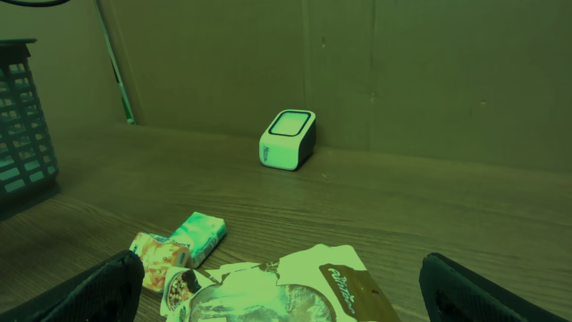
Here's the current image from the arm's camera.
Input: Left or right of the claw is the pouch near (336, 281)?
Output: I'm going with right.
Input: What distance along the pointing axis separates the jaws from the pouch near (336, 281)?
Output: About 13.8 cm, forward only.
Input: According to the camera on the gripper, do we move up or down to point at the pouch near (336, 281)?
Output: Move down in the image.
